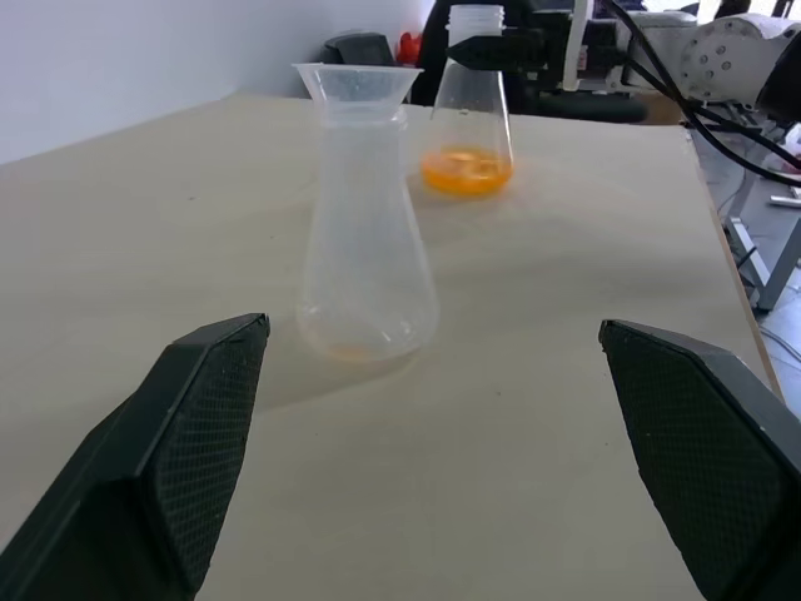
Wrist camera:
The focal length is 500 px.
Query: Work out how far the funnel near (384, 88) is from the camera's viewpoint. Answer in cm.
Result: 22.1 cm.
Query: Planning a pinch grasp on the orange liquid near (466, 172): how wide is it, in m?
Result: 0.043 m.
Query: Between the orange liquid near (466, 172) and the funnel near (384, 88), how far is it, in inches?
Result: 9.8 in.
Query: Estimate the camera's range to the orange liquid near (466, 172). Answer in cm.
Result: 45.8 cm.
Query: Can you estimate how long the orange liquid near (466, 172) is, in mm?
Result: 86 mm.
